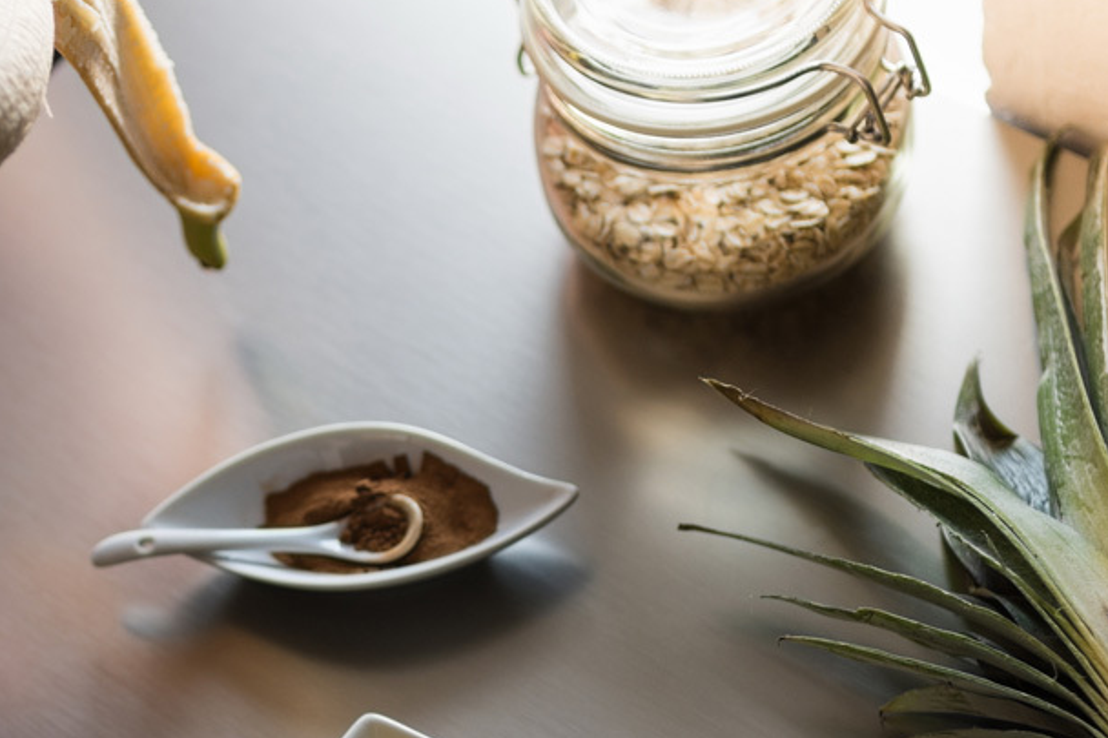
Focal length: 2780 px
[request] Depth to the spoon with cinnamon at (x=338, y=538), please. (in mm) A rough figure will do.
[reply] ~755mm
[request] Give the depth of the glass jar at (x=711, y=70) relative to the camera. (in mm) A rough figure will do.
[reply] ~720mm
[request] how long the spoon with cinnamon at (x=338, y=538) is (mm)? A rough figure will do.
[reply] ~89mm
